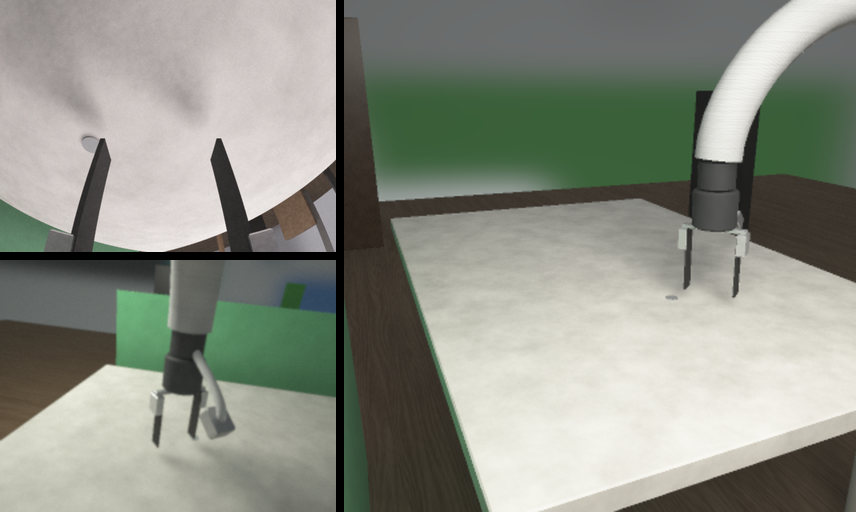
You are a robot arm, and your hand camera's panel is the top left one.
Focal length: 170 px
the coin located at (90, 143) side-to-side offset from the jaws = 6.1 cm left
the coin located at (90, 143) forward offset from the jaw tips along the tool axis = 1.6 cm
